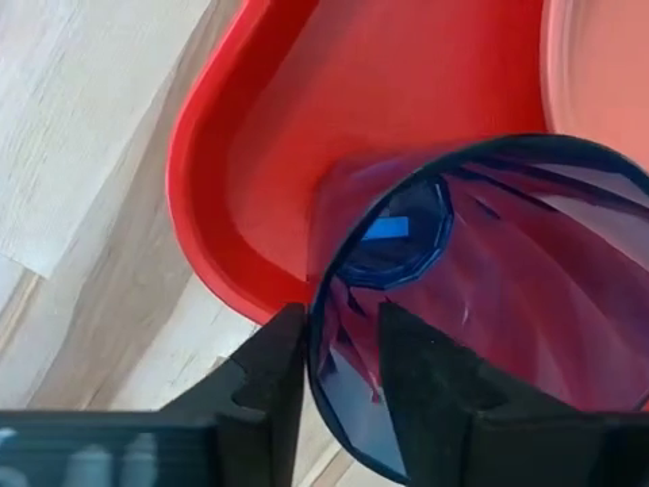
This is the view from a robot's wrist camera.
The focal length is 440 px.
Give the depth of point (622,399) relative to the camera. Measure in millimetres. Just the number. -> 110
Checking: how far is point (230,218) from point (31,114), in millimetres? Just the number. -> 95
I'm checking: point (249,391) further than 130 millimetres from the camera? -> No
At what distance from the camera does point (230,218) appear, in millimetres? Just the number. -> 200
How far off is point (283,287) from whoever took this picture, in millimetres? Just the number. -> 208
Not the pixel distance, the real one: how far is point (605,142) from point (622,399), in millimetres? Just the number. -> 143
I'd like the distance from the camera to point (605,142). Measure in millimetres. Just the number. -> 209
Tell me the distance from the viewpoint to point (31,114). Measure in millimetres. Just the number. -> 180
